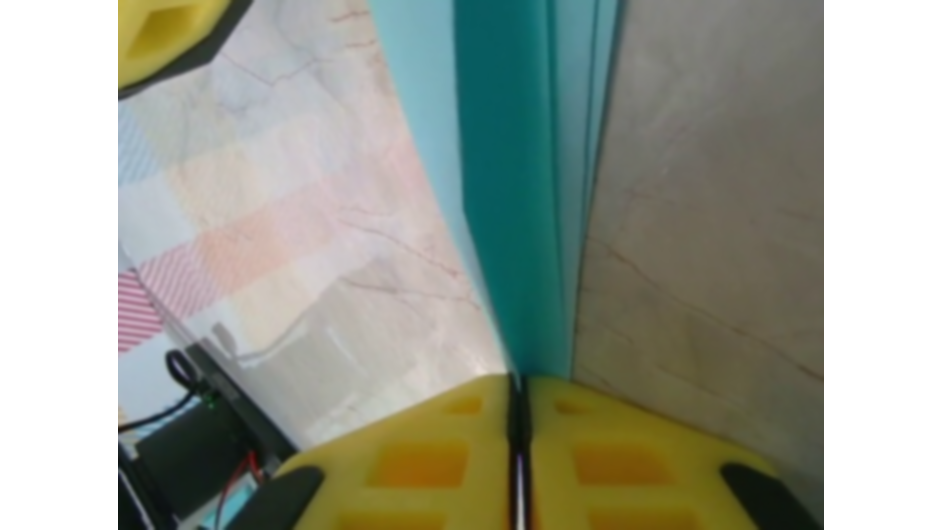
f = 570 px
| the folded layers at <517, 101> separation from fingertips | 5.3 cm |
